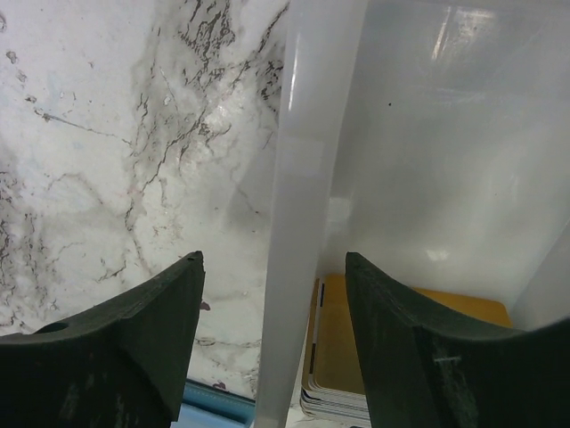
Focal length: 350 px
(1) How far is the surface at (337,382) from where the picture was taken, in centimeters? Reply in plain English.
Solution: It's 13.5 cm away.
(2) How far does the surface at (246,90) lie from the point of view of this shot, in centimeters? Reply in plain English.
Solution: The surface at (246,90) sits about 13.2 cm away.
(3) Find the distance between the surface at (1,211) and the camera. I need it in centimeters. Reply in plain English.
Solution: Somewhere near 18.4 cm.
